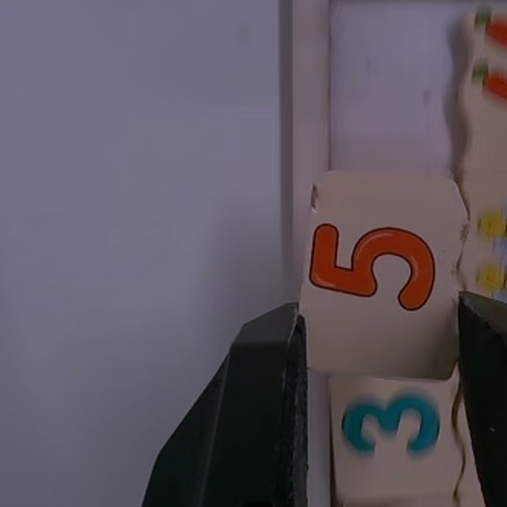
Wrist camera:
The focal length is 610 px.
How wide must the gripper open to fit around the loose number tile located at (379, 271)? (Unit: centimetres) It measures about 2.5 cm.
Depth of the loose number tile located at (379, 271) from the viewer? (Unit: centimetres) Around 9.7 cm.
